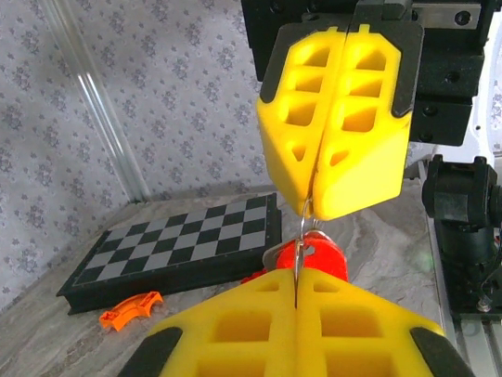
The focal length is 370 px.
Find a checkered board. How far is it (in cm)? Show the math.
Pixel: (212, 246)
Edge pixels: (70, 277), (280, 231)
Size in the image = sqrt((280 - 70)^2 + (277 - 231)^2) = 215 px
True size ≈ 35.8 cm
Depth = focal length * true size / size in the image = 370 * 35.8 / 215 = 61.6 cm
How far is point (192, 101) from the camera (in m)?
0.856
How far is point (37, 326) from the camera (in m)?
0.571
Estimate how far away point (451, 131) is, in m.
0.164
